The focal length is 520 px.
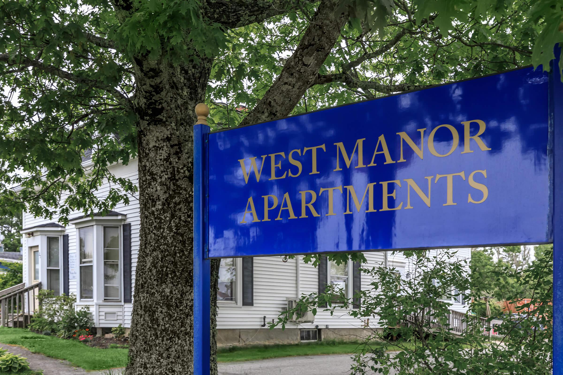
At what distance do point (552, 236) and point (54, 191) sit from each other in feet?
33.7

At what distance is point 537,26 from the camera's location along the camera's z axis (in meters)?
6.24

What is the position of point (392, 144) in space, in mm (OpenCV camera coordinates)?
(561, -219, 2635)

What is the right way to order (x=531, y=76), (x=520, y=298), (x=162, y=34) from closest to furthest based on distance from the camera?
(x=531, y=76) → (x=162, y=34) → (x=520, y=298)

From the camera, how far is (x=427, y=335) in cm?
642

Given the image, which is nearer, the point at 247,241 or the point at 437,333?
the point at 247,241

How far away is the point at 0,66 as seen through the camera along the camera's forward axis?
717 centimetres

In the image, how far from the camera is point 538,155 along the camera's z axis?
2.23 meters

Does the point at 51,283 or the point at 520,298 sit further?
the point at 51,283

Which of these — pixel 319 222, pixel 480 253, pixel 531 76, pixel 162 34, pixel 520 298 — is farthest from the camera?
pixel 480 253

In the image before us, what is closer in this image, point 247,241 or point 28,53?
point 247,241

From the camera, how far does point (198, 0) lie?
471cm

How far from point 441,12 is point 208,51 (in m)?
2.64

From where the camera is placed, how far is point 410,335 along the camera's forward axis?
5.65 m

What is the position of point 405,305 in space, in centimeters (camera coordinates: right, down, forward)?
(133, 126, 554)

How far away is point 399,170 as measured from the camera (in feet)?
8.51

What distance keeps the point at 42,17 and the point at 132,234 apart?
9.50 m

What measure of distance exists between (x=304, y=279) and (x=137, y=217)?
18.3ft

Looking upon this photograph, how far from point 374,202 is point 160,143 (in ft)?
10.6

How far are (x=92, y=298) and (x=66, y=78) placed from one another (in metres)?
10.0

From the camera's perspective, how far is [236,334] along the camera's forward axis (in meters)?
14.5

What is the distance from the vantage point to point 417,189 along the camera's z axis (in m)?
2.53

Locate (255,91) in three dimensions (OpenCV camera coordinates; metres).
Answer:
(-0.51, -1.86, 10.02)
